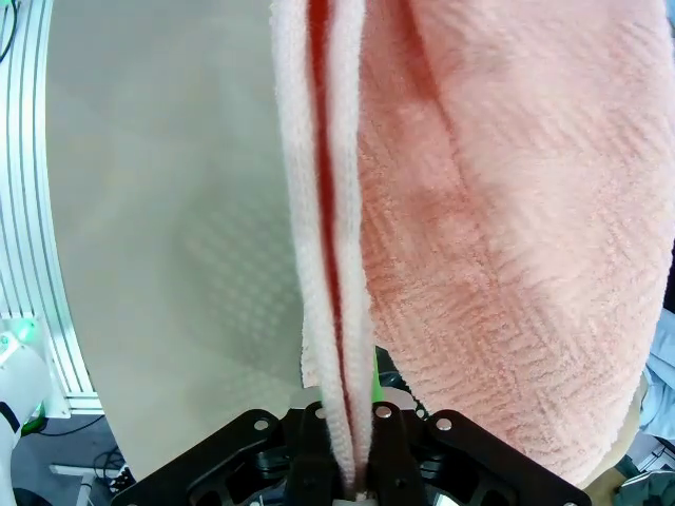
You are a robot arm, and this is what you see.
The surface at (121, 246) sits 17.3 in from the camera.
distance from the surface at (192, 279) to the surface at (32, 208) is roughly 14.0 in
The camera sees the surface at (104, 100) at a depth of 14.9 in.
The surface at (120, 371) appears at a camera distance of 19.2 in.
